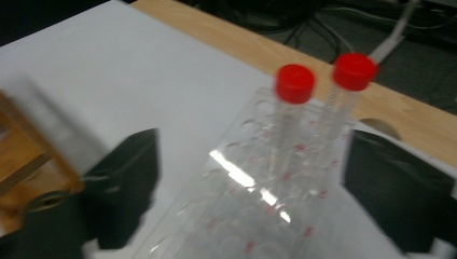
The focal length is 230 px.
A gripper closing on the red cap at x=295, y=80 needs an opening of about 0.02 m.
